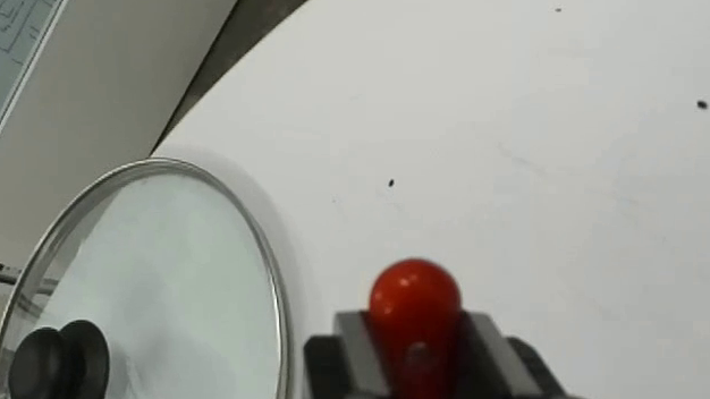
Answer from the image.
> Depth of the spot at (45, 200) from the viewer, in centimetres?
~162.2 cm
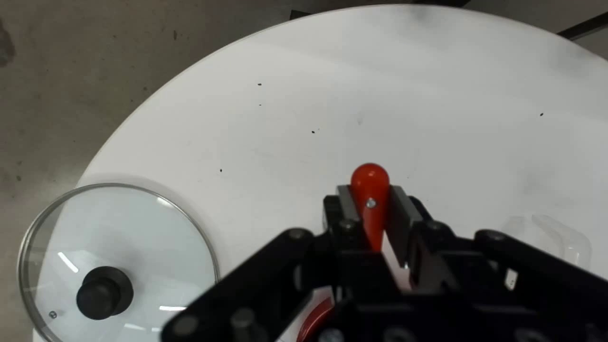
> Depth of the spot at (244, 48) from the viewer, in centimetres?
~39.2 cm
